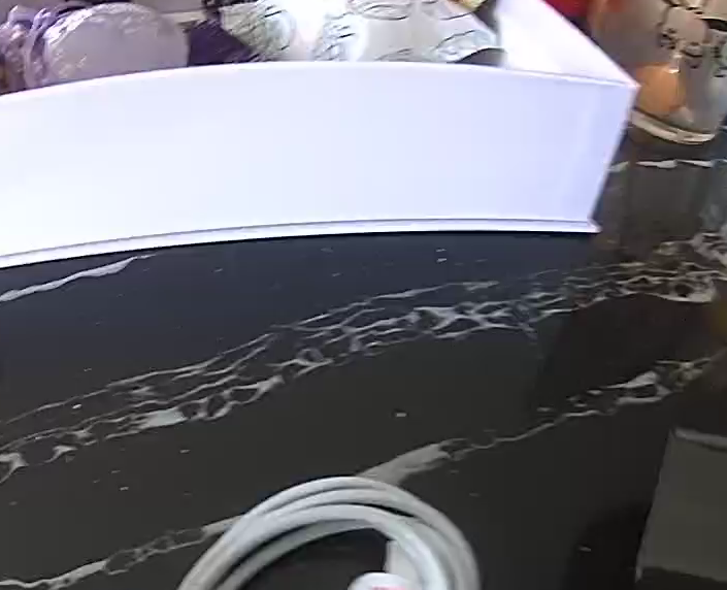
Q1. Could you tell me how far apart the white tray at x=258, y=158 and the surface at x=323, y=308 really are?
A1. 4.8 cm

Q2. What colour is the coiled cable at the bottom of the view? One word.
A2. White

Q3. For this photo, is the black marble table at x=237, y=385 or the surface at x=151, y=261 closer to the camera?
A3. The black marble table at x=237, y=385

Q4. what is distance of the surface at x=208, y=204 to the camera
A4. 18.9 cm

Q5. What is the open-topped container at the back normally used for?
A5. Holding small items together

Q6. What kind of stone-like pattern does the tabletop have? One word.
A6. Marble

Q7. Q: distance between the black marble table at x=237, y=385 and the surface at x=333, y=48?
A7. 15.4 cm

